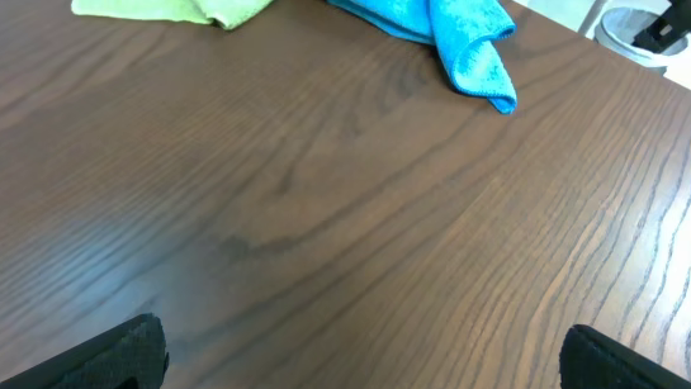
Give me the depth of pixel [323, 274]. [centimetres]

24.6 centimetres

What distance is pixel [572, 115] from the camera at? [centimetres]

34.2 centimetres

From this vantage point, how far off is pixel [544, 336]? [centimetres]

23.2 centimetres

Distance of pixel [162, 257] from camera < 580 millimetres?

yep

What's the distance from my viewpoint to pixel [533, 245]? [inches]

10.5 inches

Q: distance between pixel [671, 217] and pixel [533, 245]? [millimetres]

115 millimetres

